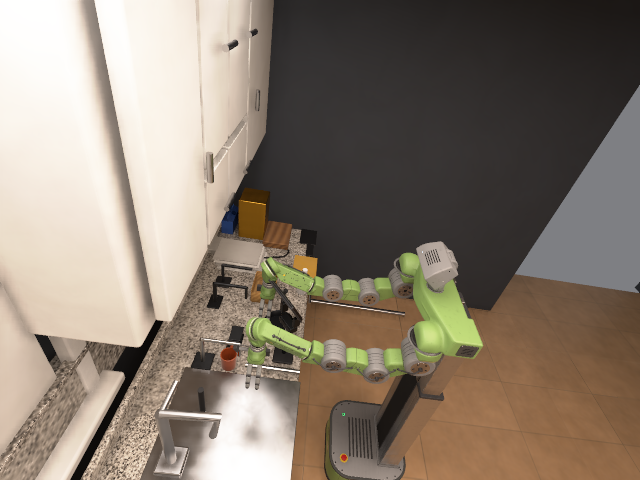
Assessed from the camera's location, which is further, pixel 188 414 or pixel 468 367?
pixel 468 367

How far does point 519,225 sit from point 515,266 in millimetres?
468

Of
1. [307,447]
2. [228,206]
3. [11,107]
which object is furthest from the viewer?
[307,447]

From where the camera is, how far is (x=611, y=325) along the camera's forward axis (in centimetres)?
368.7

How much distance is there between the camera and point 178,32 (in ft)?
2.661

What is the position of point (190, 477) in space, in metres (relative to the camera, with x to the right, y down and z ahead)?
(-0.473, 0.867, 1.271)

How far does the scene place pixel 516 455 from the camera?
96.00 inches

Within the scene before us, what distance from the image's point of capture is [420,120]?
2.476 meters

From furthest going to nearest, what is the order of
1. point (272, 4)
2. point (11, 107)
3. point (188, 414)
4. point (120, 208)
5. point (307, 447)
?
point (307, 447) → point (272, 4) → point (188, 414) → point (120, 208) → point (11, 107)

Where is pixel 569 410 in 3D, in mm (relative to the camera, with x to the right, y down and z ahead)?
(1999, 1366, 2790)

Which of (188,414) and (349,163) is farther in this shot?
(349,163)

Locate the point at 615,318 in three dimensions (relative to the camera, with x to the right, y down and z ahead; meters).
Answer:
(3.215, 0.854, 3.788)

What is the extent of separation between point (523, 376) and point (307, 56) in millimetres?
3074

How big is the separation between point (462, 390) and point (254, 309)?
6.254 feet

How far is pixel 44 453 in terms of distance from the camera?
3.878ft

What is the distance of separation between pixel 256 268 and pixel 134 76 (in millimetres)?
1597

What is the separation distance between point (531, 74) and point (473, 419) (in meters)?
2.454

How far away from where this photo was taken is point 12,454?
1.014 meters

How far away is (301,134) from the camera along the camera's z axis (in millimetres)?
2577

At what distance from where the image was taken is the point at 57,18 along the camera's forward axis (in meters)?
0.552

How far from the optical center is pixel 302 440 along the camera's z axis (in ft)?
7.544

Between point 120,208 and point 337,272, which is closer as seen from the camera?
point 120,208

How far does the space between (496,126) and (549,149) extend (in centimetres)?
46.0
